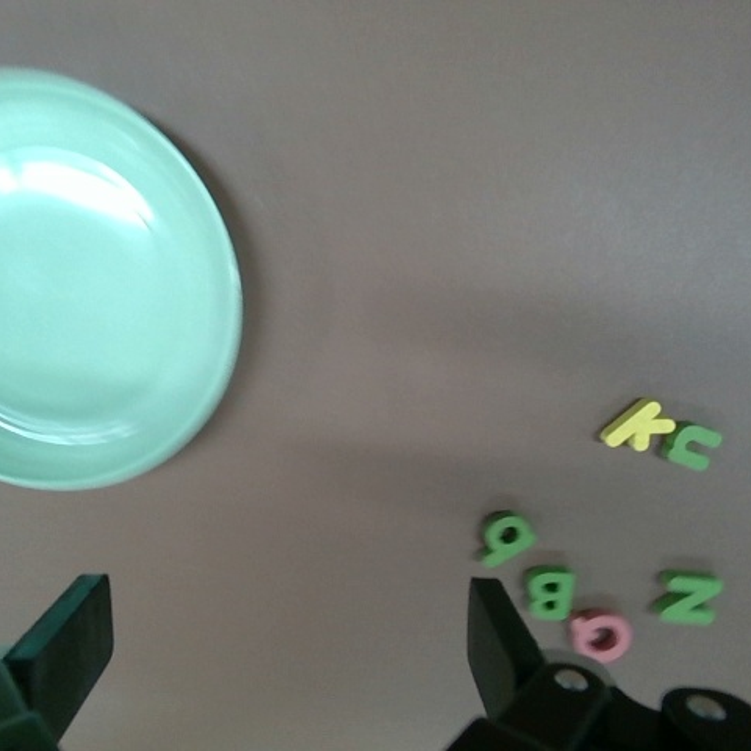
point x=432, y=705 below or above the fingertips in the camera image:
Below.
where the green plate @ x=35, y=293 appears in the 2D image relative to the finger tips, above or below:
Above.
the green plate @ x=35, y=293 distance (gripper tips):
0.233 m.
